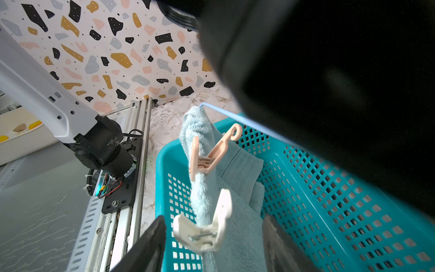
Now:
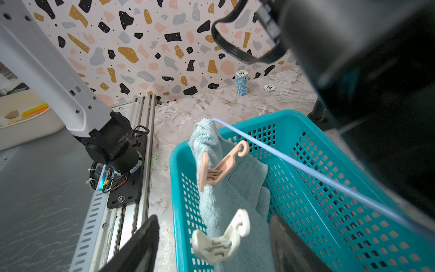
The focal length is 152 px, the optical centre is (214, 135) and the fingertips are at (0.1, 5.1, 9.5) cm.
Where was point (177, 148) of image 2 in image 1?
[166, 146]
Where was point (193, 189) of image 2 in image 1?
[183, 190]
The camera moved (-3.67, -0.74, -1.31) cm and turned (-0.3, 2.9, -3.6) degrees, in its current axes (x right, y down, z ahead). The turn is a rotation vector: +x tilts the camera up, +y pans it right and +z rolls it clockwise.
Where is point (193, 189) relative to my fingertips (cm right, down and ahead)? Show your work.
In image 1: (183, 190)
Lens distortion: small
Corrected for the turn = (183, 190) rotated by (0.3, -2.9, 3.6) degrees = (172, 187)
Parallax in x = 172 - 193 = -21 px
Pixels from centre = 172 - 214 = -42 px
Depth = (focal length * move right - pixels from centre * move ahead) / parallax = (152 * (-3.67) - (-42) * (-1.31)) / (-21) = (-557.84 - 55.02) / (-21) = -612.86 / (-21) = 29.2 cm
Right of the camera ~ -4.0 cm
Down from the camera ~ 9.6 cm
From the fingertips = (right, down, depth) - fingertips = (-4.0, 9.6, 29.2) - (0.1, 5.1, 9.5) = (-4.1, 4.5, 19.7) cm
Is that point where the fingertips would close? no
